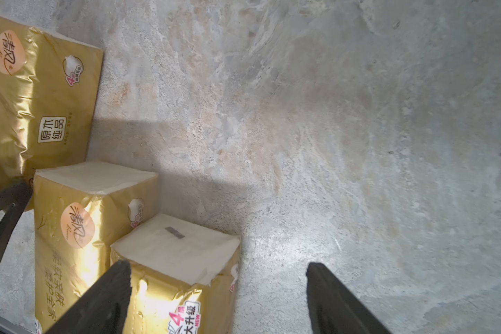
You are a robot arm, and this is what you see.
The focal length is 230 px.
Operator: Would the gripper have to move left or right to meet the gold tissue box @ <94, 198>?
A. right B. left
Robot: B
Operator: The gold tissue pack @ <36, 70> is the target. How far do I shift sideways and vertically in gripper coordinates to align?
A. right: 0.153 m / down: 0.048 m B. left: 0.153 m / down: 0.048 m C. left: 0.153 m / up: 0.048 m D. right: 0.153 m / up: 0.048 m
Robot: C
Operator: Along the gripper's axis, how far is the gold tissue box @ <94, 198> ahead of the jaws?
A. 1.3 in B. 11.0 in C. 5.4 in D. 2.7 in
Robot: D
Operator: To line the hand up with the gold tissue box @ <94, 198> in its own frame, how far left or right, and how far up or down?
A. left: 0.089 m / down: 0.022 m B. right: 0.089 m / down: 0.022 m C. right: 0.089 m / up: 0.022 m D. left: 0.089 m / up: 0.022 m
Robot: A
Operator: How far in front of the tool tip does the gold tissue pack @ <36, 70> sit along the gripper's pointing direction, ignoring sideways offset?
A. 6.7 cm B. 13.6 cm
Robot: B
